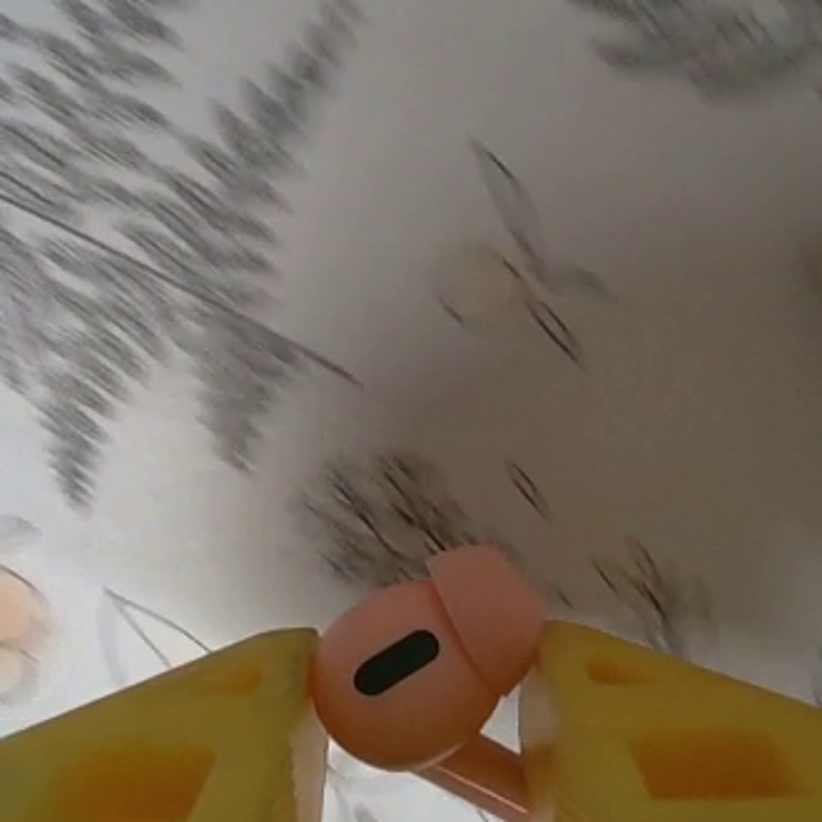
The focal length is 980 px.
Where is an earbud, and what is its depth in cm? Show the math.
Location: (417, 663)
Endpoints: (326, 731), (534, 593)
Apparent size = sqrt((534 - 326)**2 + (731 - 593)**2) = 250 px
Physical size ~ 2.2 cm
Distance from the camera = focal length * physical size / apparent size = 980 * 2.2 / 250 = 8.6 cm
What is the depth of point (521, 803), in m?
0.094
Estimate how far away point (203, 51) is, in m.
0.094
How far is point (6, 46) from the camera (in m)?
0.096
